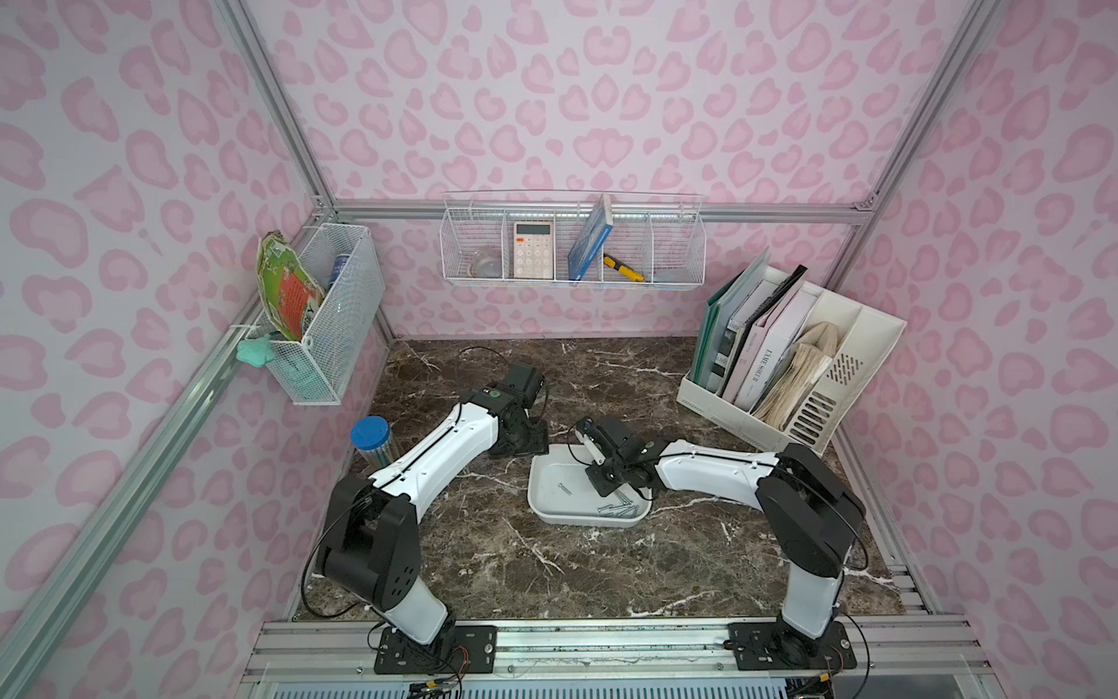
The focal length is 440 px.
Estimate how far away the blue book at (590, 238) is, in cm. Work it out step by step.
Actual size ≈ 19.1 cm
Edges: (569, 276), (612, 201)
Size in pixels = √((612 − 569)² + (276 − 201)²) = 86 px
Depth = focal length × actual size ÷ size in pixels = 440 × 19.1 ÷ 86 = 97.7 cm
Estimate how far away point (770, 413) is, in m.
0.93
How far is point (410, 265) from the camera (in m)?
1.10
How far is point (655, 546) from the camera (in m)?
0.86
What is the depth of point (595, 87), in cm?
81.0
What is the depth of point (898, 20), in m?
0.73
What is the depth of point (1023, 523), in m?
0.68
